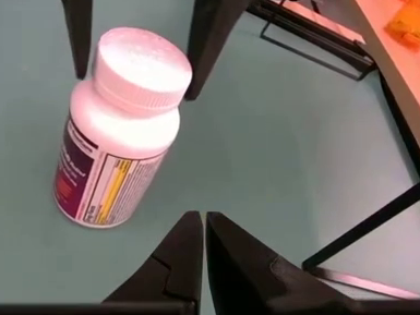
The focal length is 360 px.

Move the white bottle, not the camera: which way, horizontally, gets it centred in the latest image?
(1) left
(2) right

2

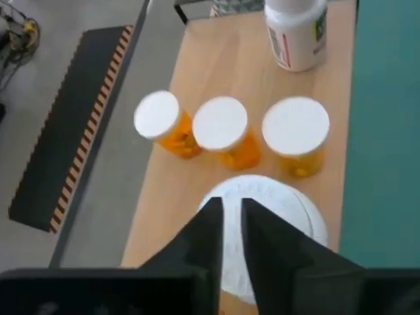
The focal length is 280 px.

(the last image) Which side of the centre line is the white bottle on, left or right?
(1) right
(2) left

1

